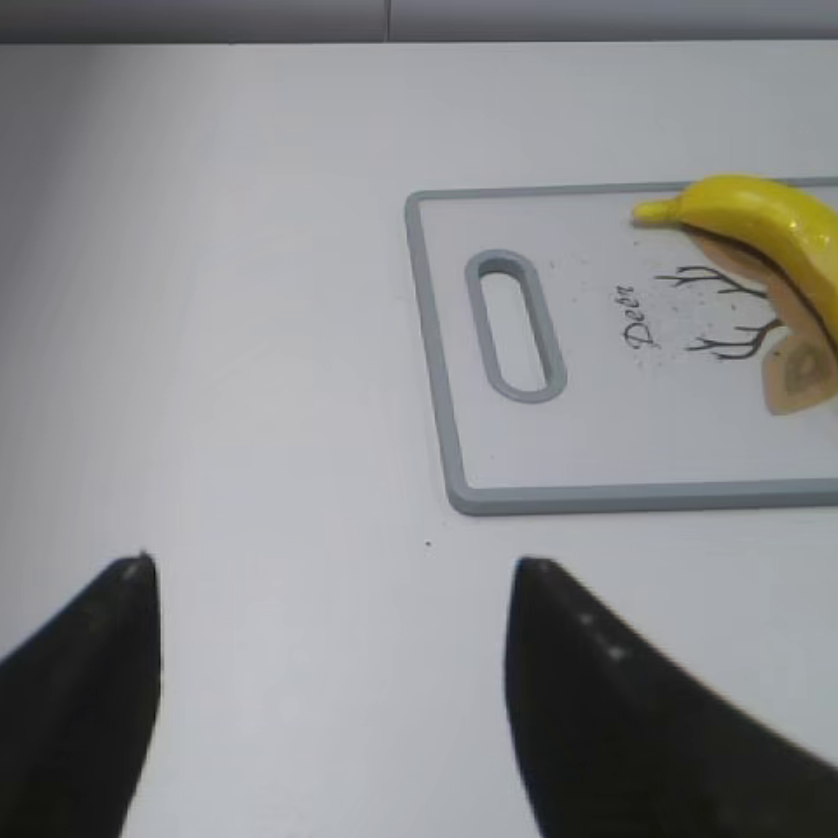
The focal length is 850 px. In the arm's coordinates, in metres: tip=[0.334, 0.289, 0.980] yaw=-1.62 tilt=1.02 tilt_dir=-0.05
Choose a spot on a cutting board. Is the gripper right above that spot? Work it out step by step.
Cutting board: pixel (620, 367)
Where the gripper would land: below the picture
Offset right in the picture ≈ 0.153 m
Offset up in the picture ≈ 0.235 m
Picture right, in the arm's axes = (cos(yaw), sin(yaw)) = (cos(-1.62), sin(-1.62)) = (-0.049, -0.999)
Picture up, in the arm's axes = (-sin(yaw), cos(yaw)) = (0.999, -0.049)
Move = offset right * picture right + offset up * picture up = 0.153 * (-0.049, -0.999) + 0.235 * (0.999, -0.049) = (0.227, -0.164) m
Goal = tip + move = (0.334, 0.289) + (0.227, -0.164) = (0.561, 0.125) m
Length of the move = sqrt(0.227^2 + (-0.164)^2) = 0.280 m
Lined up (within 0.02 m)? 0.280 >= 0.02, so no
